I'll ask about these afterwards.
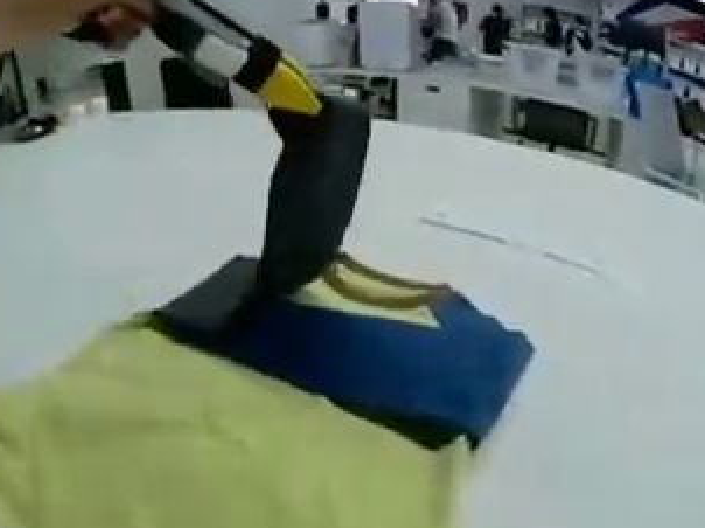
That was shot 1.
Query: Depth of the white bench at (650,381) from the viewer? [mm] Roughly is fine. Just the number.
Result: 397
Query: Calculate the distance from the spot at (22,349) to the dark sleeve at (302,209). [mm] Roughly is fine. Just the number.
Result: 310
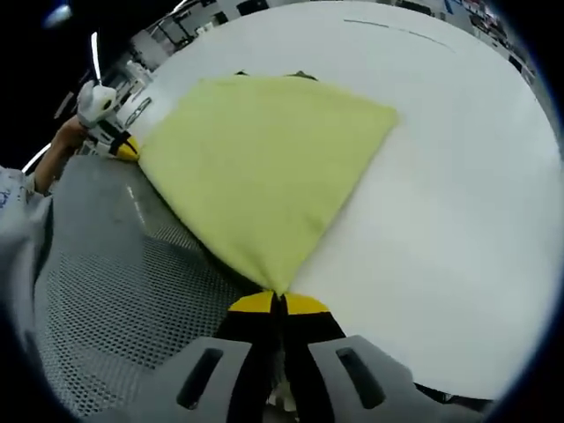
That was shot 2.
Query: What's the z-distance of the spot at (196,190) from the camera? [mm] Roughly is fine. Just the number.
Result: 176
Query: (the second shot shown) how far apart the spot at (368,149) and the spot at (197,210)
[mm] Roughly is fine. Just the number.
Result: 161
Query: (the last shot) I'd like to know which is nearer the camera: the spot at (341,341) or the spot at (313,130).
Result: spot at (341,341)
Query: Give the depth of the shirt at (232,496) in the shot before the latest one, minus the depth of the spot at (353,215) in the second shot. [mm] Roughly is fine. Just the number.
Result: 152
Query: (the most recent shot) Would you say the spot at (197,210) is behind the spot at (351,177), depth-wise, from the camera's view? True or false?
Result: true
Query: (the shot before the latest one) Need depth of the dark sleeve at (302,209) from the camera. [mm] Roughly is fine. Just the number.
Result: 349
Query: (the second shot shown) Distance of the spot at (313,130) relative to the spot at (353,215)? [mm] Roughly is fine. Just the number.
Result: 84
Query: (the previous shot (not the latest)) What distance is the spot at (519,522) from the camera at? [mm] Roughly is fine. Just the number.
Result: 270
